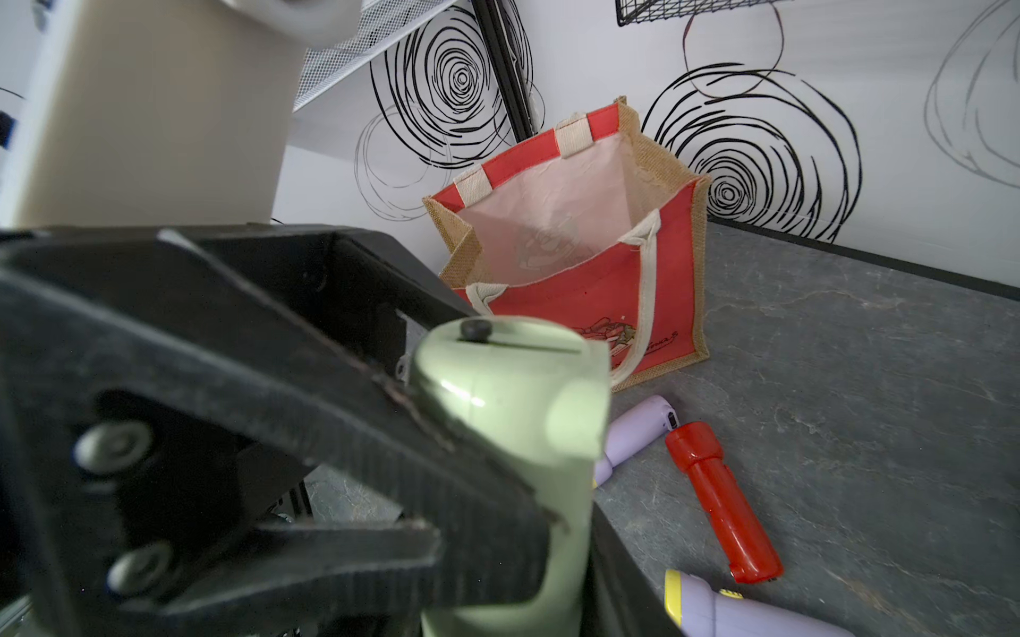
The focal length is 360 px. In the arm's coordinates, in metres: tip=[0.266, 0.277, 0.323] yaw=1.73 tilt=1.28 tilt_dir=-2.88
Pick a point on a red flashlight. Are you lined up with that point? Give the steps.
Red flashlight: pixel (696, 449)
Where the gripper would land if lowered straight down: (501, 520)
Error right in the picture ≈ 0.105 m
Error up in the picture ≈ 0.128 m
Picture right, in the arm's axes = (cos(yaw), sin(yaw)) = (cos(1.73), sin(1.73)) = (-0.159, 0.987)
Picture up, in the arm's axes = (-sin(yaw), cos(yaw)) = (-0.987, -0.159)
Move = error right × picture right + error up × picture up = 0.105 × (-0.159, 0.987) + 0.128 × (-0.987, -0.159) = (-0.143, 0.083) m
New position = tip + move = (0.266, 0.277) + (-0.143, 0.083) = (0.123, 0.360) m
Distance to move = √((-0.143)² + 0.083²) = 0.165 m
Lined up (within 0.02 m)? 0.165 ≥ 0.02, so no
